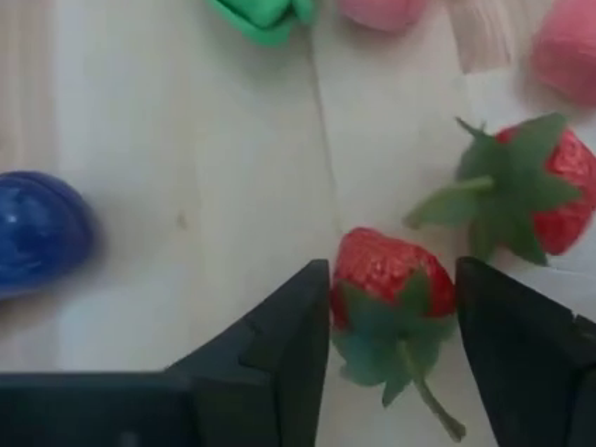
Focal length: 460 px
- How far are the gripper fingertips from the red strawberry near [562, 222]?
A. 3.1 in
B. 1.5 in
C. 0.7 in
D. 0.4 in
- B.
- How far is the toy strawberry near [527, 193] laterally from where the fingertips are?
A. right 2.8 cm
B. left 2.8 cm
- A.
